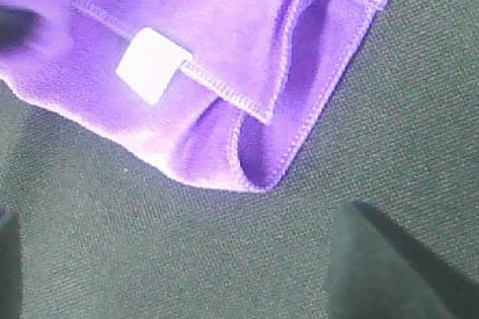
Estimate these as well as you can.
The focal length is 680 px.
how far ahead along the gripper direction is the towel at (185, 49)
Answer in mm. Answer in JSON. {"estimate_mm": 179}
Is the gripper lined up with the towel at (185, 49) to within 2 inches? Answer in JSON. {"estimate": true}
